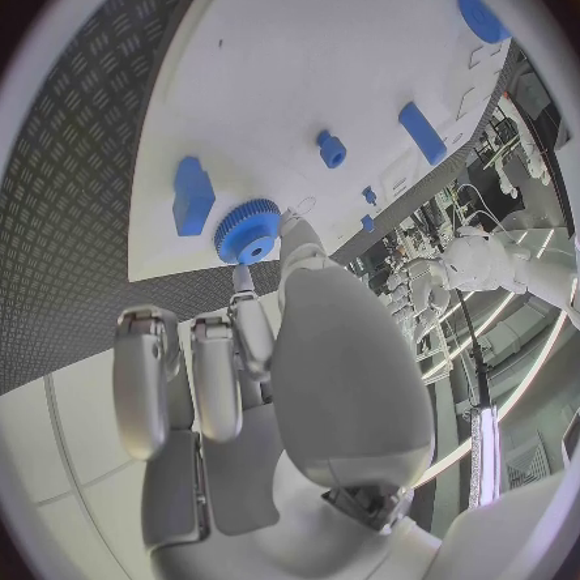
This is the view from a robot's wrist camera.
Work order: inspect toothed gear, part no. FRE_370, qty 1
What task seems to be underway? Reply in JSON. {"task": "grasping a blue gear on a white board"}
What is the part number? The part number is FRE_370.
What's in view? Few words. Robot hand, gear, blue parts, white board, lights
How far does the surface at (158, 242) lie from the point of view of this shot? About 102mm.
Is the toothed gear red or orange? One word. Blue
